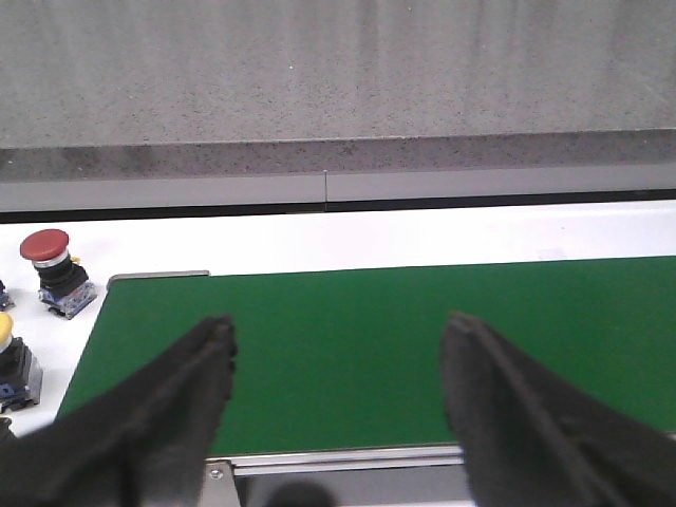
1. From the camera's point of view, is the red button seen at (48, 243) or the yellow button seen at (5, 321) farther away? Answer in a sentence.
I'd go with the red button.
2. For a two-finger grasp, how wide is the red button seen at (48, 243), in m? No need to be exact. Answer in a sentence.
I'd estimate 0.04 m.
